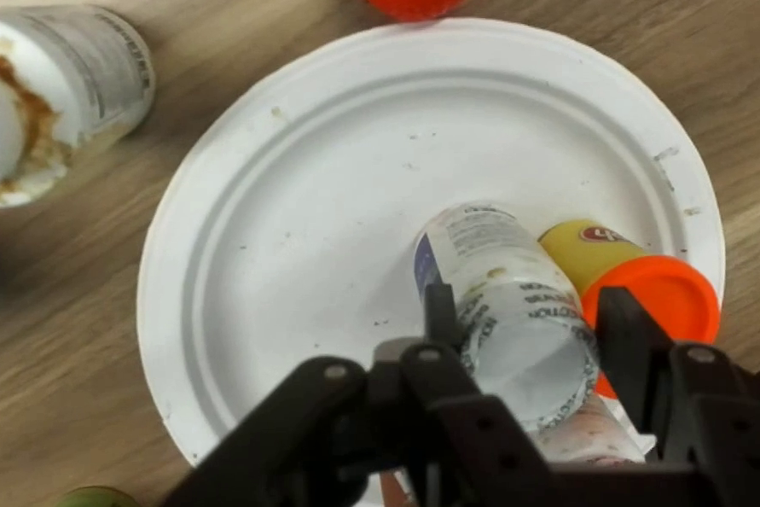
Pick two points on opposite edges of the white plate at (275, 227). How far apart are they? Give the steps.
Physical span ≈ 19.4 cm
Opposite edges: (137, 291), (680, 123)
Apparent span = √((680 − 137)² + (291 − 123)²) = 568 px
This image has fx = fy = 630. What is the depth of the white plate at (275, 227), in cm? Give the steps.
Distance = focal length × physical span ÷ apparent span = 630 × 19.4 ÷ 568 = 21.5 cm
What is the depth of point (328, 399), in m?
0.109
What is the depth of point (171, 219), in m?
0.203
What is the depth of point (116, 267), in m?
0.225
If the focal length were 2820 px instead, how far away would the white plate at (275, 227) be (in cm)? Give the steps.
Distance = focal length × physical span ÷ apparent span = 2820 × 19.4 ÷ 568 = 96.3 cm
